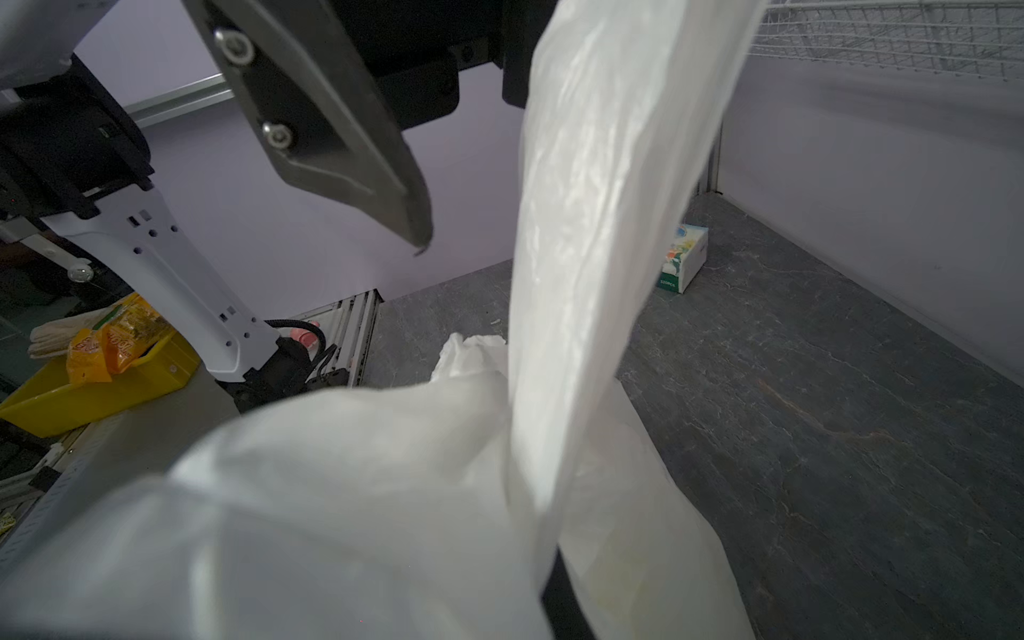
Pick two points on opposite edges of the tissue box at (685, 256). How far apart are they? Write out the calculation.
True size ≈ 10.1 cm
Opposite edges: (672, 291), (698, 225)
Size in pixels = √((698 − 672)² + (291 − 225)²) = 71 px
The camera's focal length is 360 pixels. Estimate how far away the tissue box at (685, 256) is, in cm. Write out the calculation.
Distance = focal length × true size ÷ size in pixels = 360 × 10.1 ÷ 71 = 51.2 cm
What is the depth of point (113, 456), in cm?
58.4
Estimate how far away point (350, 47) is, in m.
0.070
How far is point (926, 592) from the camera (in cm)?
25.7
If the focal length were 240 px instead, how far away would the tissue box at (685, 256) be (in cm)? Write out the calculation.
Distance = focal length × true size ÷ size in pixels = 240 × 10.1 ÷ 71 = 34.1 cm
